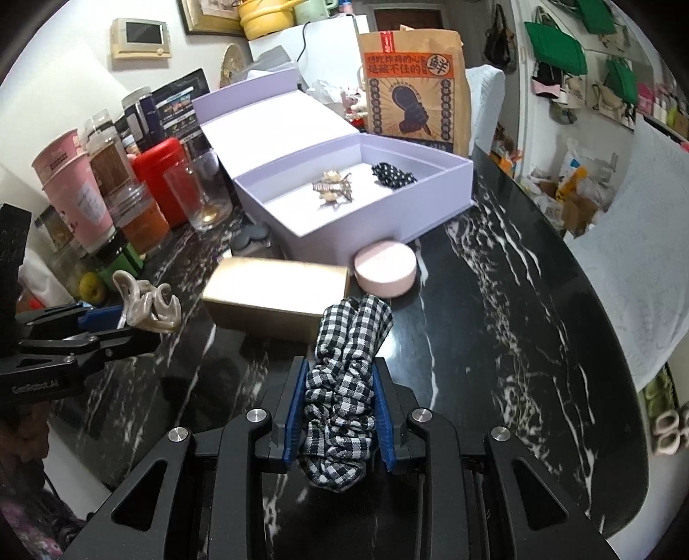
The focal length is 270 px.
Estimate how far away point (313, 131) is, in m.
0.373
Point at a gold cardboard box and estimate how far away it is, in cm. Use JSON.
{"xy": [269, 298], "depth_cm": 16.8}
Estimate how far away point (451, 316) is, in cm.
18.6
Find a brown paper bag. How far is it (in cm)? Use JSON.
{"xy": [417, 88], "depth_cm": 28.7}
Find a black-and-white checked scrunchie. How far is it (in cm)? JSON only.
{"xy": [338, 401], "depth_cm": 9.7}
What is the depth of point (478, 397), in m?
0.140
